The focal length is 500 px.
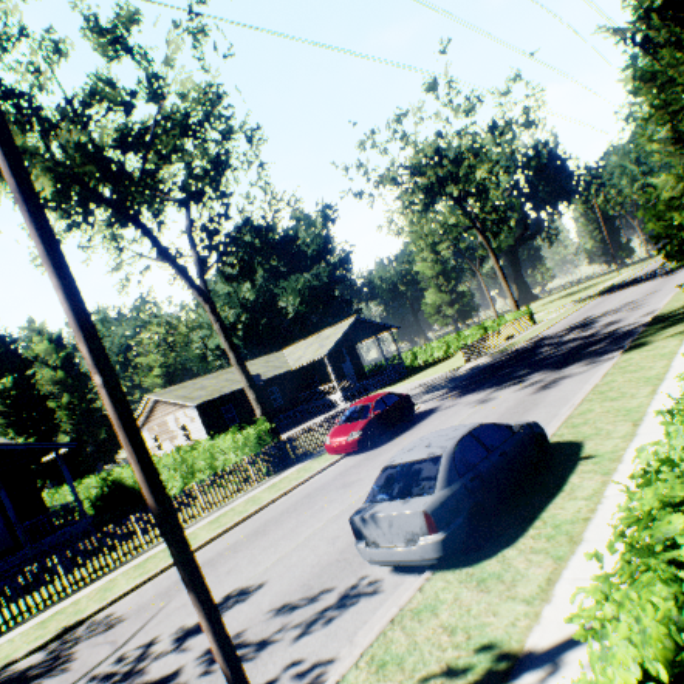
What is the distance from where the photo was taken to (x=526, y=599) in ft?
18.0

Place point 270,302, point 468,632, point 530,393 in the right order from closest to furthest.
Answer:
point 468,632 → point 530,393 → point 270,302

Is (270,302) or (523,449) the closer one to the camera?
(523,449)

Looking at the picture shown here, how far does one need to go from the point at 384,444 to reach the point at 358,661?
12.8 meters

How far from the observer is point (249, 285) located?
62.1m

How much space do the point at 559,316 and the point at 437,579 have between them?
41484 millimetres

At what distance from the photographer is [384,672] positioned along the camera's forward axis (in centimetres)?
512

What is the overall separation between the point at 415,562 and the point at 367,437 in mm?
11359

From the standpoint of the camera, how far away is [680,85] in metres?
18.7

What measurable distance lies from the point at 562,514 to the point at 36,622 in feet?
43.6

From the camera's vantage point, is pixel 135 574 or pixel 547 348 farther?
pixel 547 348

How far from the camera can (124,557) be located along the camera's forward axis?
50.8 ft

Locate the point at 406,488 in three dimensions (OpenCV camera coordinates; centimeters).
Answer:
(101, 232, 752)

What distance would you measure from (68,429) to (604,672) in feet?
240

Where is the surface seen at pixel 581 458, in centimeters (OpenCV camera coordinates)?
(457, 227, 918)

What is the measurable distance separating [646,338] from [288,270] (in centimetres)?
4937

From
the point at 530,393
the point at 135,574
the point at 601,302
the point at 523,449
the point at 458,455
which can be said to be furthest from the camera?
the point at 601,302

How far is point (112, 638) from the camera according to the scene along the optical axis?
948 centimetres

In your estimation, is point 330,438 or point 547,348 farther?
point 547,348

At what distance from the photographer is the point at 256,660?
21.7 feet

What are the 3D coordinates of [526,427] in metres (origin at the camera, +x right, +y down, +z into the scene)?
(3.60, 1.71, 9.44)

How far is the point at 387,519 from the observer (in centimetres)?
715

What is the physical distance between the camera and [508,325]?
41.5 metres
